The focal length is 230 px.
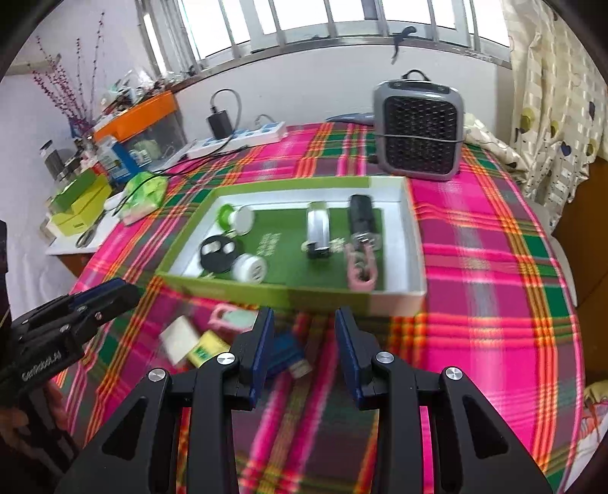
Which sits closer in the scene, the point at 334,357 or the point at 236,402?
the point at 236,402

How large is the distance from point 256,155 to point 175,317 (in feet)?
1.100

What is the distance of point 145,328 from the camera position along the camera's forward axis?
20.2 centimetres

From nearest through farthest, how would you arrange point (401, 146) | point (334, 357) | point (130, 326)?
point (334, 357), point (130, 326), point (401, 146)

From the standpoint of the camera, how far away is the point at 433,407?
62mm

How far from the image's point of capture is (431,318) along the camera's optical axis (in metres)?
0.157

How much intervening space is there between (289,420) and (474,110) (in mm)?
790

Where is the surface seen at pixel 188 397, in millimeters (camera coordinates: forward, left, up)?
(64, 40, -50)

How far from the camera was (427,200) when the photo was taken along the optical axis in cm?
24.5

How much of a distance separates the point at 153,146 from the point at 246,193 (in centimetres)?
50.1

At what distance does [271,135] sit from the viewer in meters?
0.436

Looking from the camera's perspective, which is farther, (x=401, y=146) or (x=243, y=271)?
(x=401, y=146)

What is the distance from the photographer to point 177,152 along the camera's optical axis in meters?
0.631

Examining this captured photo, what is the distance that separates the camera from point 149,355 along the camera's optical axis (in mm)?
180

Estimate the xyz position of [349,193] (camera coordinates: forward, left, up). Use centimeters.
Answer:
(25.5, -5.4, 6.9)

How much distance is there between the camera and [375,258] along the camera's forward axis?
0.206 metres

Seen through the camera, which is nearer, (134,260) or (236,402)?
(236,402)

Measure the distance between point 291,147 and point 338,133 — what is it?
0.339ft

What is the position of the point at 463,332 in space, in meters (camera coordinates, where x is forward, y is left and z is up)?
(0.142, -0.124, -0.060)

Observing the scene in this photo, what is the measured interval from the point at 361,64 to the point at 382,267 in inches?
22.21

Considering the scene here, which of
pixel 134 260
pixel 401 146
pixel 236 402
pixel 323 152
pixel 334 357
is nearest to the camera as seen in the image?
pixel 236 402

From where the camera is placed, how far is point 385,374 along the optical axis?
7.1cm

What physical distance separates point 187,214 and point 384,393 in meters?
0.347
